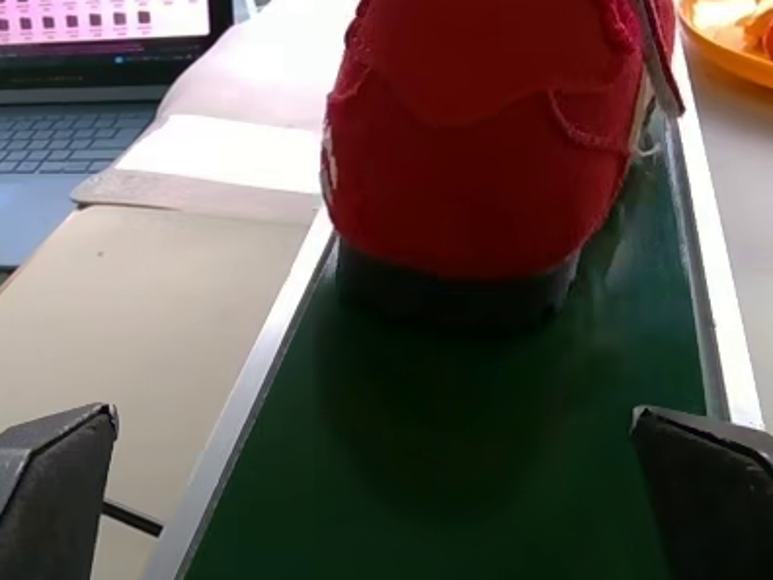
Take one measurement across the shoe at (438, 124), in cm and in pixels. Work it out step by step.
True span ≈ 5.7 cm
Edges: (326, 118), (634, 135)
Span in pixels = √((634 - 326)² + (135 - 118)²) = 308 px
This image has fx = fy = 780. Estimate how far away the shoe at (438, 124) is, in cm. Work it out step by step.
Distance from the camera = focal length · true span / span in pixels = 780 · 5.7 / 308 = 14.4 cm
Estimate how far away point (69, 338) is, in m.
0.25
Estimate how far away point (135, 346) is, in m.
0.24
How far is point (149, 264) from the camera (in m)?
0.28
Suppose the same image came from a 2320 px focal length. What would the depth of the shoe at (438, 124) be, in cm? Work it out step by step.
Distance from the camera = focal length · true span / span in pixels = 2320 · 5.7 / 308 = 42.9 cm
